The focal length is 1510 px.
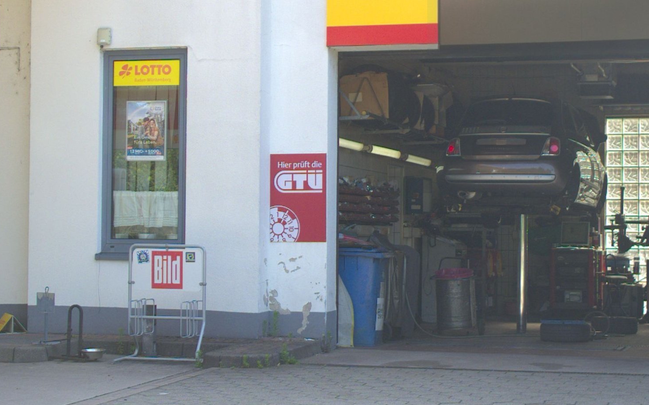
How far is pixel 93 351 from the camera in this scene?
14673 millimetres

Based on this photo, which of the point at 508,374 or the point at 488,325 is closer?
the point at 508,374

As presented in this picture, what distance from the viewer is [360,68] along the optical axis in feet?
57.0

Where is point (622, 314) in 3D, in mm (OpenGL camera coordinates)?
(4269, -1591, -21728)

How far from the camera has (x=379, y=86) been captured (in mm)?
16917

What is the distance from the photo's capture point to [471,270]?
59.6 feet

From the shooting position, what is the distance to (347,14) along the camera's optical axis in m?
15.4

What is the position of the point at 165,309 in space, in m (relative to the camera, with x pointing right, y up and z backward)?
(-1.57, -1.05, -14.87)

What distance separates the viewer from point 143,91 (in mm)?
16195

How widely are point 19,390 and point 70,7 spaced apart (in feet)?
16.7

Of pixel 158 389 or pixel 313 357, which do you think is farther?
pixel 313 357

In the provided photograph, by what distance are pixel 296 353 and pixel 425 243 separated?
6454 mm

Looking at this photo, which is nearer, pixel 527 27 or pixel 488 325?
pixel 527 27

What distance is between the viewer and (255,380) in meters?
13.1

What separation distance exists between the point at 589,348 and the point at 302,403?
5994mm

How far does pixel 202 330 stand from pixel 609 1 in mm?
5021

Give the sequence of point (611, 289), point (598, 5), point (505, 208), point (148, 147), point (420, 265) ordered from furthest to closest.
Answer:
point (611, 289) > point (505, 208) > point (420, 265) > point (148, 147) > point (598, 5)

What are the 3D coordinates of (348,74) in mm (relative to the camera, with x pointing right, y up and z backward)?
(241, 1311, -15587)

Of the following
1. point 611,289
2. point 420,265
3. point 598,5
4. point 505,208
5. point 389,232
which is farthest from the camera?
point 611,289

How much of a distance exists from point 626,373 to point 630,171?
32.9 ft

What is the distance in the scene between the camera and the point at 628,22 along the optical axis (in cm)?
1459

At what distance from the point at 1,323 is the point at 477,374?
225 inches

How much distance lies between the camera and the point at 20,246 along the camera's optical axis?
16.4 m
